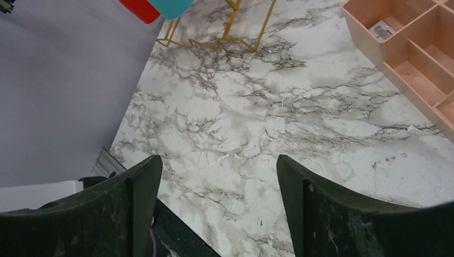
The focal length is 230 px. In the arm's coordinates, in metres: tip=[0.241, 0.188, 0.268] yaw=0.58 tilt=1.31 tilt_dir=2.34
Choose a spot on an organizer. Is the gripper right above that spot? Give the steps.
Organizer: pixel (411, 55)
Spot straight below the gripper: (326, 194)
Offset right in the picture ≈ 0.140 m
Offset up in the picture ≈ 0.158 m
Picture right, in the arm's axes = (cos(yaw), sin(yaw)) = (cos(0.58), sin(0.58)) = (0.836, 0.548)
Picture up, in the arm's axes = (-sin(yaw), cos(yaw)) = (-0.548, 0.836)
Move = offset right × picture right + offset up × picture up = 0.140 × (0.836, 0.548) + 0.158 × (-0.548, 0.836) = (0.030, 0.209) m
Target = tip + move = (0.241, 0.188) + (0.030, 0.209) = (0.271, 0.397) m
Length of the move = √(0.030² + 0.209²) = 0.211 m
Lined up (within 0.02 m)? 0.211 ≥ 0.02, so no
